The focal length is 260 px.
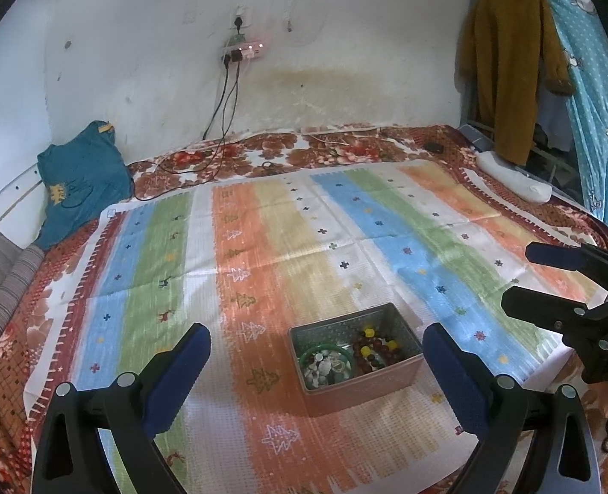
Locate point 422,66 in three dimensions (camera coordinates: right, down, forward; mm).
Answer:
(577, -914, 986)

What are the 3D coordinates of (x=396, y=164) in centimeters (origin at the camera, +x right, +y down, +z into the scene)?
(35.6, -32.3, 94.5)

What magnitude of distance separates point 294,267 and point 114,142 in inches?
41.25

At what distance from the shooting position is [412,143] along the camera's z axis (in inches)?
42.12

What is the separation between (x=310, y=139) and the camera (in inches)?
40.68

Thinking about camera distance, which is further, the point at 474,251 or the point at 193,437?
the point at 474,251

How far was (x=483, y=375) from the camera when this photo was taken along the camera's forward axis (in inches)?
2.51

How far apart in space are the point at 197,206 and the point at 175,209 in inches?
2.74

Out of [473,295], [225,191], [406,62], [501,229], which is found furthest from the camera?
[406,62]

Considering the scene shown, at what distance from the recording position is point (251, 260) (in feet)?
1.66

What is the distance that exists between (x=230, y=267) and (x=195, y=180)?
0.50 meters

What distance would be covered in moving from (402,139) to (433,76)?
439 mm

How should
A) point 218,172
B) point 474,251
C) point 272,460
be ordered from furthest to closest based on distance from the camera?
point 218,172 → point 474,251 → point 272,460

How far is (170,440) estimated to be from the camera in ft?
0.71

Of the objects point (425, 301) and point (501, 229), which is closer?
point (425, 301)

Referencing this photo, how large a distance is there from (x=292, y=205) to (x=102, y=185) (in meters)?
0.69

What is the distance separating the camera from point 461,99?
1122 mm

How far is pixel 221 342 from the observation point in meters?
0.35

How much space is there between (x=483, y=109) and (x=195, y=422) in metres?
1.57

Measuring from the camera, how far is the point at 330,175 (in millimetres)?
847

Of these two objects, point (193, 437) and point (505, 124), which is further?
point (505, 124)

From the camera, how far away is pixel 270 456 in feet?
0.71

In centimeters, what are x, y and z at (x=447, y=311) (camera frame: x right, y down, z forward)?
(23.5, 10.5, 37.8)
